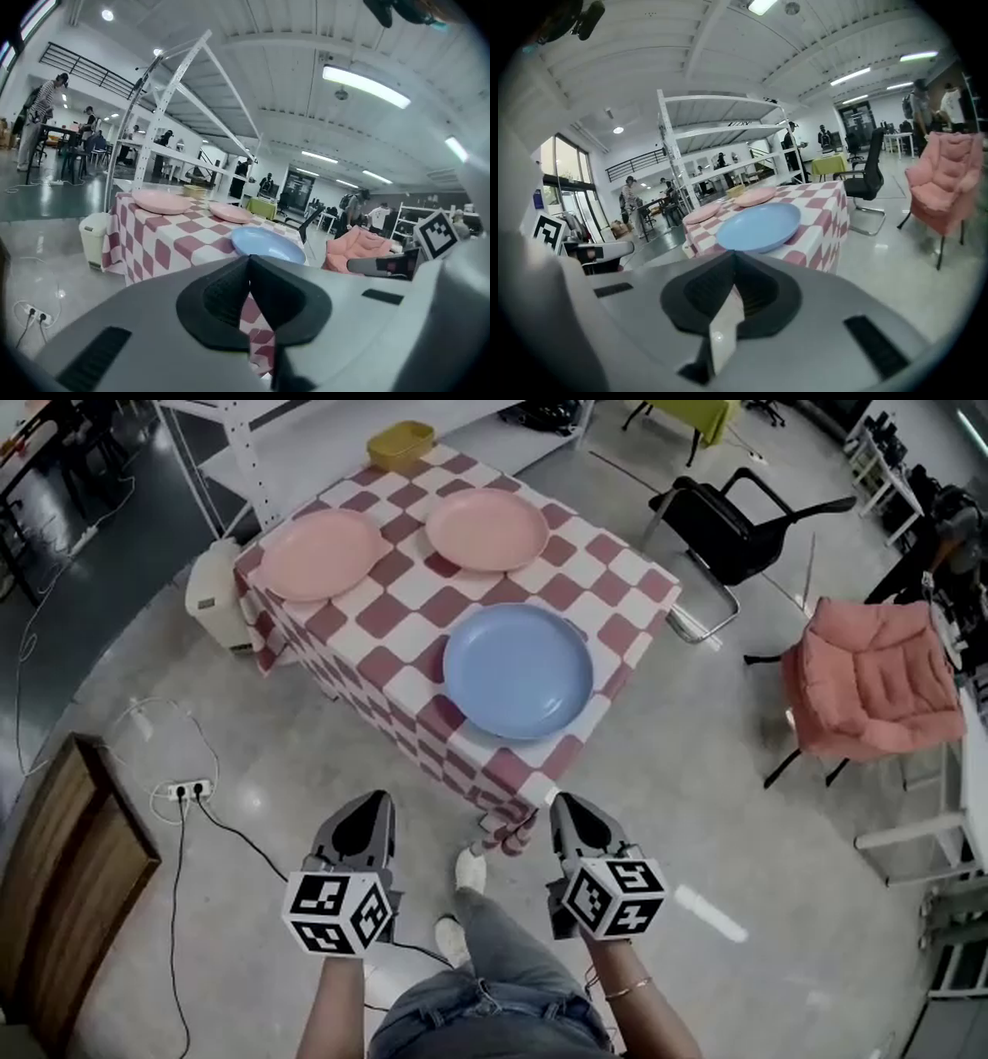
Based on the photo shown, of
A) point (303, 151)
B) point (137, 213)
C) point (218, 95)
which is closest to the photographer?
point (137, 213)

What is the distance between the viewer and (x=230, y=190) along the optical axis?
9.731 ft

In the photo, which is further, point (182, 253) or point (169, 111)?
point (169, 111)

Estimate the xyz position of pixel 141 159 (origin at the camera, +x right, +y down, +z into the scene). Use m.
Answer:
(-0.591, -0.203, 0.600)

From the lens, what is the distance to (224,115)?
178.3 cm

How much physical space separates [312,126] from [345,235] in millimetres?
2552

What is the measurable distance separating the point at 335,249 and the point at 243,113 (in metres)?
2.145

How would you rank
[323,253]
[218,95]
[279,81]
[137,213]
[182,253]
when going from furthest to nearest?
[323,253], [279,81], [218,95], [137,213], [182,253]

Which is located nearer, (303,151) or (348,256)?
(348,256)

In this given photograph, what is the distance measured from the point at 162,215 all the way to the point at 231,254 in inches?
11.28

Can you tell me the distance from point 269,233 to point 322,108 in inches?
115.29

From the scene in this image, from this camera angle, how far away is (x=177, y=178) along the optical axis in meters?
4.267

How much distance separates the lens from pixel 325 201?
5.038 meters

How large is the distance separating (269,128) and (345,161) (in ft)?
10.373

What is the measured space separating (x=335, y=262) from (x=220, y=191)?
91.68 inches

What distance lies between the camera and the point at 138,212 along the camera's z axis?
0.356m

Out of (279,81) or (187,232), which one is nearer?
(187,232)

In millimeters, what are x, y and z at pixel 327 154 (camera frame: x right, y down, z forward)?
(3079, -1540, 4141)

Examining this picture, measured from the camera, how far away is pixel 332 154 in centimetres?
390.1

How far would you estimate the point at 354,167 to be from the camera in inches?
152.69

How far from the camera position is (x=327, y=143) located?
3350 mm

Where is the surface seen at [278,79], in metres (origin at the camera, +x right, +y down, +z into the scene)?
(0.584, -2.099, 1.751)

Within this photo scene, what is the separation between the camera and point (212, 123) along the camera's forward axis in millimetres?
1157
